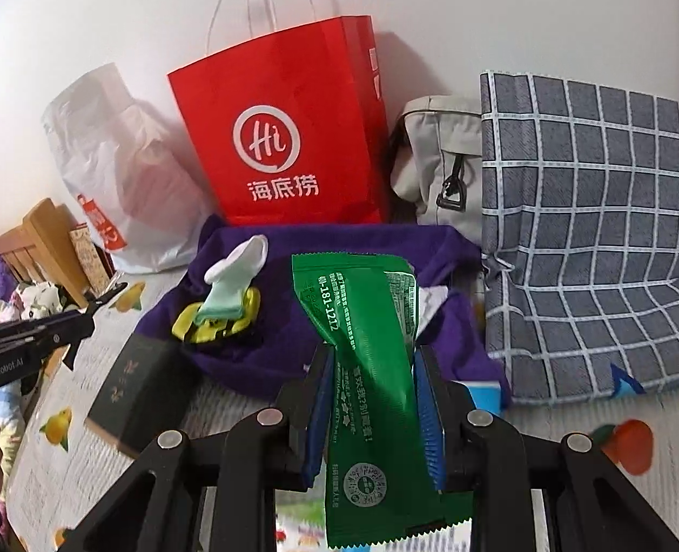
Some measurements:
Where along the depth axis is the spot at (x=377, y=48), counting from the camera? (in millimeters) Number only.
354
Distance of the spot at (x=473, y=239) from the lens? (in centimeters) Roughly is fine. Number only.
35
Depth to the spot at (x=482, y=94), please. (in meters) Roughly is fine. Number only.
0.24
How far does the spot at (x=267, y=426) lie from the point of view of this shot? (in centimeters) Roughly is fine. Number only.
7
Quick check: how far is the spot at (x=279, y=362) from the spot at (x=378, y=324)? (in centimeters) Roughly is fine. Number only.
22
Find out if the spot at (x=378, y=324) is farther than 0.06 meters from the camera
yes
